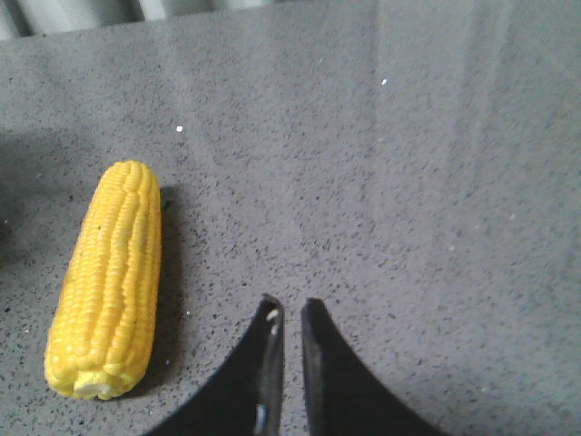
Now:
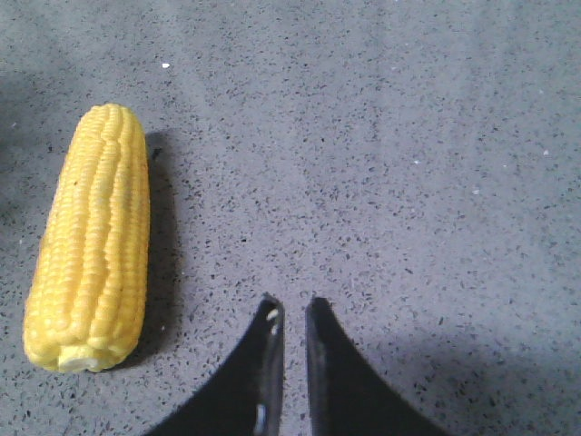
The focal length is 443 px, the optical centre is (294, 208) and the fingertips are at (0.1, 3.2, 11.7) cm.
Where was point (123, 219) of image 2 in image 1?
[139, 260]
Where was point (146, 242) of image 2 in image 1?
[157, 282]
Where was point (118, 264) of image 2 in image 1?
[133, 300]
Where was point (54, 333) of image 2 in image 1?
[74, 358]
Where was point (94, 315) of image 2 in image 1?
[111, 344]
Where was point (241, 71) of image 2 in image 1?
[246, 136]
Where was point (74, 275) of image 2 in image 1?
[95, 307]
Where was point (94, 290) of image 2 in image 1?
[112, 321]
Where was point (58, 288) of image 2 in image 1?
[80, 318]
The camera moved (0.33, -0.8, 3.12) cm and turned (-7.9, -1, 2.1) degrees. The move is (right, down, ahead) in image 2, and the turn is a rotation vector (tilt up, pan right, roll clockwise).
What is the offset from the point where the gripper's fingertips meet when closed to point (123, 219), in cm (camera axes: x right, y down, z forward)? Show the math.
Match in image 1: (139, 260)
Lens distortion: small
Without the rotation = (139, 260) rotated by (7.9, 1, -2.1) degrees = (150, 204)
Shift in x = 150 - 123 = 27 px
Pixels from centre = 150 - 294 = -144 px
Depth = (focal length · move right - pixels from centre · move ahead) / shift = (443 · 0.33 - (-144) · 3.12) / 27 = (146.19 - (-449.28)) / 27 = 595.47 / 27 = 22.1 cm
Right of the camera = (x - centre x) · depth / focal length = (123 - 294) · 22.1 / 443 = -8.5 cm
Down from the camera = (y - centre y) · depth / focal length = (219 - 208) · 22.1 / 443 = 0.5 cm
From the fingertips = (right, down, depth) - fingertips = (-8.5, 0.5, 22.1) - (0.1, 3.2, 11.7) = (-8.6, -2.7, 10.4) cm
Is that point where the fingertips would close? no
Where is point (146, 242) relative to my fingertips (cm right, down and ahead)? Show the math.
Match in image 1: (157, 282)
Lens distortion: small
Without the rotation = (157, 282) rotated by (7.9, 1, -2.1) degrees = (169, 225)
Shift in x = 169 - 146 = 23 px
Pixels from centre = 169 - 294 = -125 px
Depth = (focal length · move right - pixels from centre · move ahead) / shift = (443 · 0.33 - (-125) · 3.12) / 23 = (146.19 - (-390)) / 23 = 536.19 / 23 = 23.3 cm
Right of the camera = (x - centre x) · depth / focal length = (146 - 294) · 23.3 / 443 = -7.8 cm
Down from the camera = (y - centre y) · depth / focal length = (242 - 208) · 23.3 / 443 = 1.8 cm
From the fingertips = (right, down, depth) - fingertips = (-7.8, 1.8, 23.3) - (0.1, 3.2, 11.7) = (-7.9, -1.4, 11.6) cm
Is that point where the fingertips would close? no
